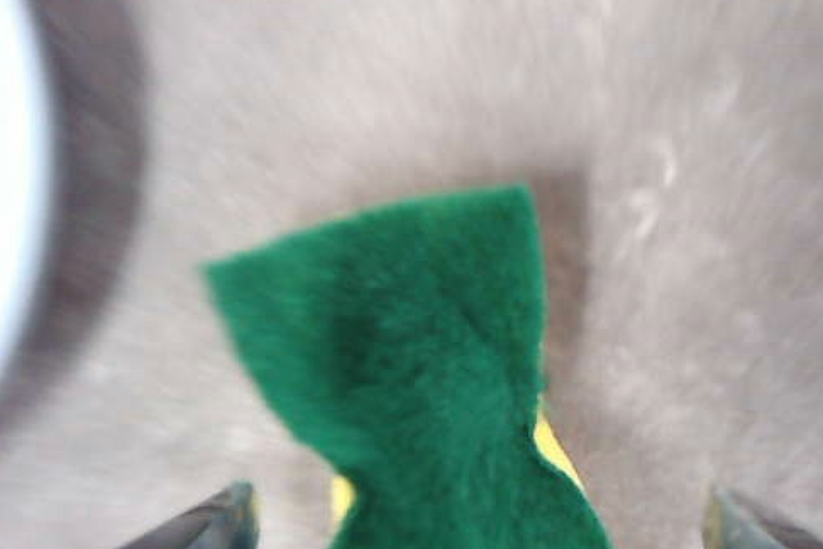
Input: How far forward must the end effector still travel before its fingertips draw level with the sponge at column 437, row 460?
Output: About 1.8 cm along the axis.
